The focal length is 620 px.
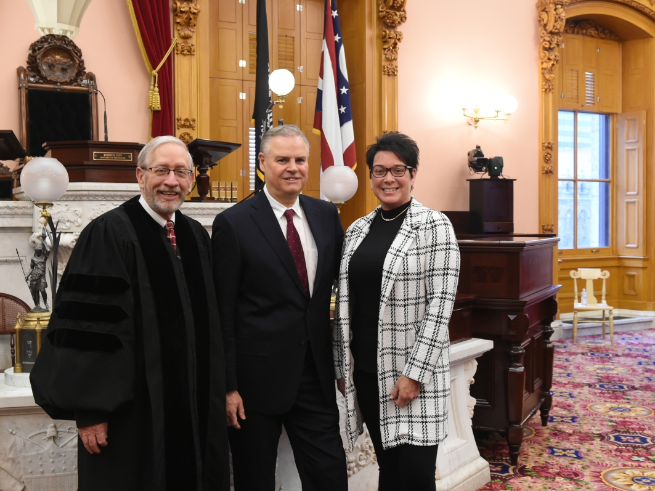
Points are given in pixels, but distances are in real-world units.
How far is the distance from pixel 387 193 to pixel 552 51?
7.54m

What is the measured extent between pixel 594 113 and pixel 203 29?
6.66m

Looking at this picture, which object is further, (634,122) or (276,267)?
(634,122)

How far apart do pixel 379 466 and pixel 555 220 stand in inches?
293

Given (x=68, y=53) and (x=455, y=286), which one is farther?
(x=68, y=53)

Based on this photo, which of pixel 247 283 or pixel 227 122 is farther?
pixel 227 122

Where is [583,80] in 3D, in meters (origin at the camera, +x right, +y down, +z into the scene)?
(3.98, -2.57, 9.85)

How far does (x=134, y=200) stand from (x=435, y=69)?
6.45 metres

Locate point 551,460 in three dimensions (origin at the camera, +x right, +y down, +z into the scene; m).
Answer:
(1.45, 1.39, 4.11)

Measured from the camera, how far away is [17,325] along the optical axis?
278 centimetres

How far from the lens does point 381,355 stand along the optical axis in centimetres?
225

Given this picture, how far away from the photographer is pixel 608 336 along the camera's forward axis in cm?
887

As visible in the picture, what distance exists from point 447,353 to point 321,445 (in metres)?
0.57

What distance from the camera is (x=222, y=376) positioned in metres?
2.20

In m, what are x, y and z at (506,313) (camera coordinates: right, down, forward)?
(1.14, 0.43, 4.03)

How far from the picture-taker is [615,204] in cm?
1032

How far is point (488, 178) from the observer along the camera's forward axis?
7.93 metres

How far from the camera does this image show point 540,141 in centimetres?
890

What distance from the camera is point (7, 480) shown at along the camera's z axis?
259cm

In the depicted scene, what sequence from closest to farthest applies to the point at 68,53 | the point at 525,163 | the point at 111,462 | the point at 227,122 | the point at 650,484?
the point at 111,462, the point at 650,484, the point at 68,53, the point at 227,122, the point at 525,163

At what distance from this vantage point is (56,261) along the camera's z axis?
2761 millimetres

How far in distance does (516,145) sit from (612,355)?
119 inches

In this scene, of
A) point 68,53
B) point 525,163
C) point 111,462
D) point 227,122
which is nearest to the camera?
point 111,462
